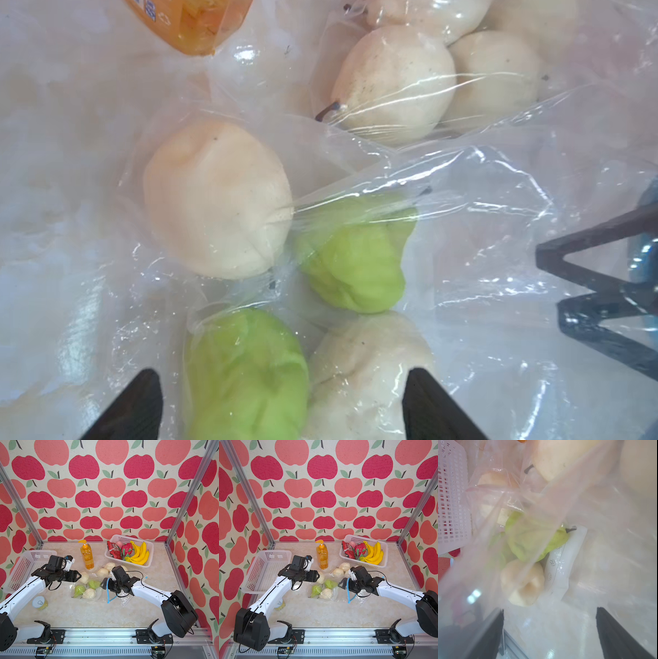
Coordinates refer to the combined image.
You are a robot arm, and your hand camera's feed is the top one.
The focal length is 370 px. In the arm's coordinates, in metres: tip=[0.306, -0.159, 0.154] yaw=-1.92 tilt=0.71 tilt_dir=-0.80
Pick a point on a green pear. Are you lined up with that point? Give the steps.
Green pear: at (248, 389)
Where the gripper would land, going straight down: (217, 314)
Gap right in the image ~ 0.012 m
Gap up in the image ~ -0.029 m
Image right, in the arm's axes = (cos(yaw), sin(yaw)) = (cos(-1.92), sin(-1.92)) = (-0.342, -0.940)
Image up, in the arm's axes = (-sin(yaw), cos(yaw)) = (0.940, -0.342)
Move = gap right * image right + gap up * image up = 0.012 * (-0.342, -0.940) + (-0.029) * (0.940, -0.342) = (-0.031, -0.001) m
New position = tip + move = (0.306, -0.159) + (-0.031, -0.001) = (0.275, -0.160) m
Length of the move = sqrt((-0.031)**2 + (-0.001)**2) = 0.031 m
Lined up (within 0.02 m)? 0.031 >= 0.02, so no
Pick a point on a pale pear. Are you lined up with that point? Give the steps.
Pale pear: at (364, 378)
Where the gripper would land, going straight down: (217, 314)
Gap right in the image ~ 0.073 m
Gap up in the image ~ -0.032 m
Image right, in the arm's axes = (cos(yaw), sin(yaw)) = (cos(-1.92), sin(-1.92)) = (-0.342, -0.940)
Image up, in the arm's axes = (-sin(yaw), cos(yaw)) = (0.940, -0.342)
Move = gap right * image right + gap up * image up = 0.073 * (-0.342, -0.940) + (-0.032) * (0.940, -0.342) = (-0.055, -0.058) m
New position = tip + move = (0.306, -0.159) + (-0.055, -0.058) = (0.251, -0.217) m
Length of the move = sqrt((-0.055)**2 + (-0.058)**2) = 0.080 m
Lined up (within 0.02 m)? 0.080 >= 0.02, so no
